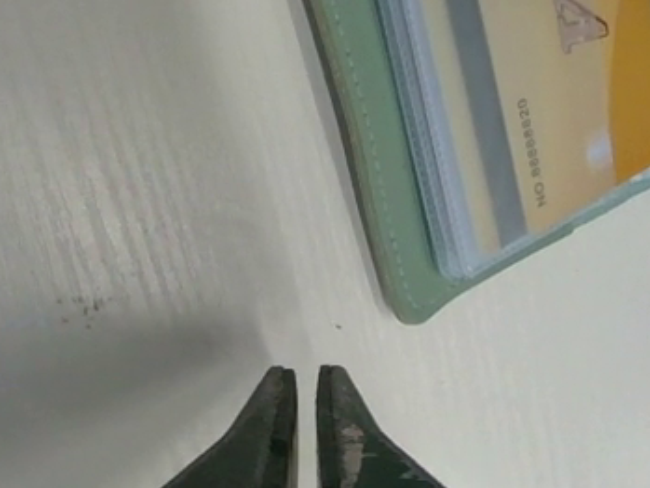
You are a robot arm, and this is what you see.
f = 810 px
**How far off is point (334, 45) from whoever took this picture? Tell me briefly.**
In camera coordinates, point (334, 45) has a depth of 6.2 in.

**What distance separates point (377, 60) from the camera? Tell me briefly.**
The estimated depth of point (377, 60) from the camera is 6.4 in.

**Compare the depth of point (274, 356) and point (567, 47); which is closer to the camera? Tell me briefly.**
For point (274, 356) versus point (567, 47), closer to the camera is point (274, 356).

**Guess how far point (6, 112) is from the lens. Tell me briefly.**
From the lens, point (6, 112) is about 5.1 in away.

